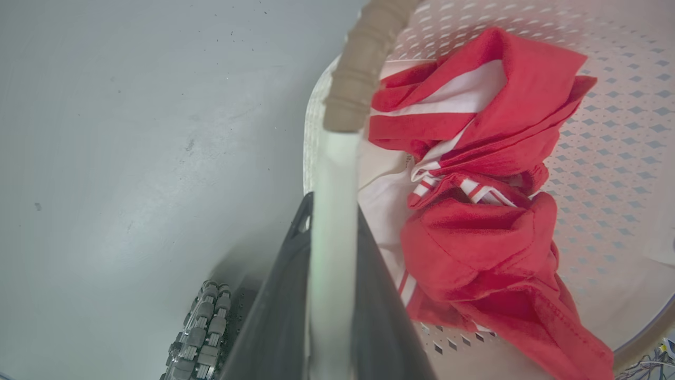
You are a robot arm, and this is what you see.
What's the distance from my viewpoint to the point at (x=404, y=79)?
Roughly 9.2 inches.

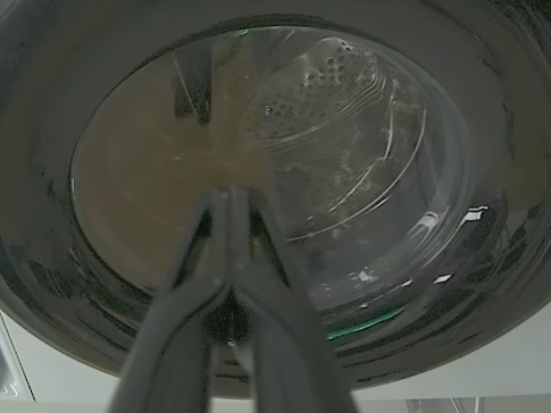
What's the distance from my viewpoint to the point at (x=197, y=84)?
Roughly 15.9 inches.

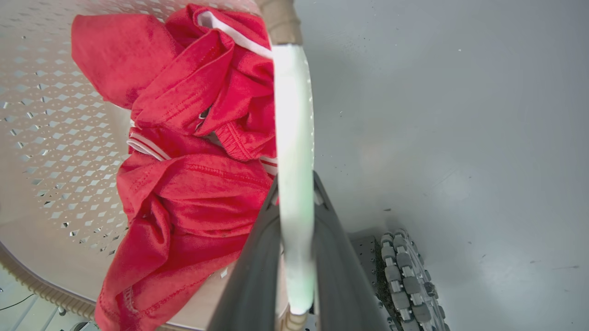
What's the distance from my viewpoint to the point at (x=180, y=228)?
Roughly 7.9 inches.

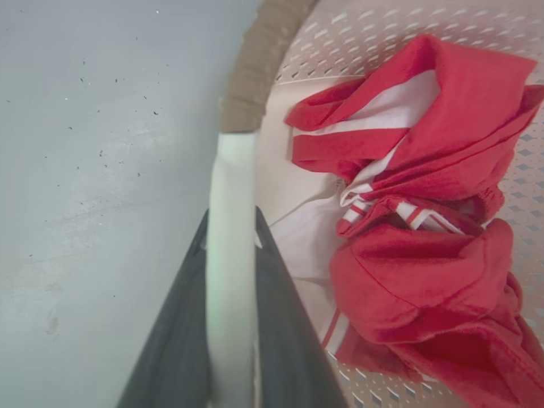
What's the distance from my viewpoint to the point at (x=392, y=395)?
Roughly 7.6 inches.

